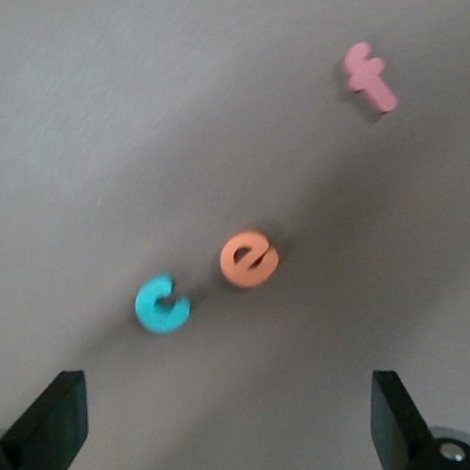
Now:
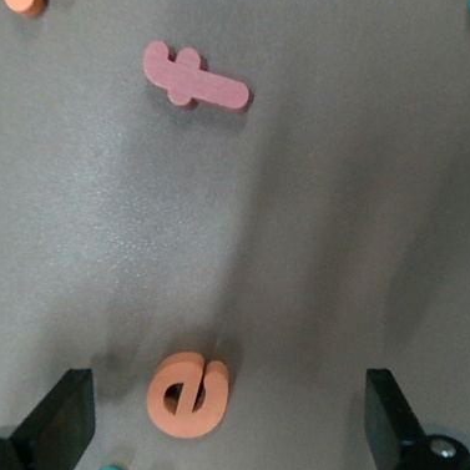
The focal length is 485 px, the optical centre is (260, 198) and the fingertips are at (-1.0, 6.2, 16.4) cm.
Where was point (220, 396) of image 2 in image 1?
[268, 269]
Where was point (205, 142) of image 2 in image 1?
[345, 117]
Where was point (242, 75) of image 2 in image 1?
[398, 93]
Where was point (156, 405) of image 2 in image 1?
[227, 253]
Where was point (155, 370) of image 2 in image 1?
[239, 232]
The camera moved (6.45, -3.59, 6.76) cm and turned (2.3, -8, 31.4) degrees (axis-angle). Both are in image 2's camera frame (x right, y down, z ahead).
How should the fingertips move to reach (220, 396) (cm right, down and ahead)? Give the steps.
Same point in image 1: (268, 269)
Lens distortion: small
Without the rotation = (268, 269) rotated by (-2.3, 8, -31.4) degrees = (375, 256)
Shift in x = 375 - 220 = 155 px
Pixels from centre = 375 - 260 = 115 px
Depth = (focal length * move right - pixels from centre * move ahead) / shift = (485 * 6.45 - 115 * 6.76) / 155 = (3128.25 - 777.4) / 155 = 2350.85 / 155 = 15.2 cm
Right of the camera = (x - centre x) * depth / focal length = (220 - 260) * 15.2 / 485 = -1.3 cm
Down from the camera = (y - centre y) * depth / focal length = (396 - 198) * 15.2 / 485 = 6.2 cm
Offset = (right, down, depth) - fingertips = (-1.3, 6.2, 15.2) - (-1.0, 6.2, 16.4) = (-0.3, 0.0, -1.2) cm
Between the fingers? yes
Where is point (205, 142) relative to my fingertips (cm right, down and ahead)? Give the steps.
Same point in image 1: (345, 117)
Lens distortion: small
Without the rotation = (345, 117) rotated by (-2.3, 8, -31.4) degrees = (361, 83)
Shift in x = 361 - 205 = 156 px
Pixels from centre = 361 - 260 = 101 px
Depth = (focal length * move right - pixels from centre * move ahead) / shift = (485 * 6.45 - 101 * 6.76) / 156 = (3128.25 - 682.76) / 156 = 2445.49 / 156 = 15.7 cm
Right of the camera = (x - centre x) * depth / focal length = (205 - 260) * 15.7 / 485 = -1.8 cm
Down from the camera = (y - centre y) * depth / focal length = (142 - 198) * 15.7 / 485 = -1.8 cm
Offset = (right, down, depth) - fingertips = (-1.8, -1.8, 15.7) - (-1.0, 6.2, 16.4) = (-0.8, -8.0, -0.7) cm
Between the fingers? no
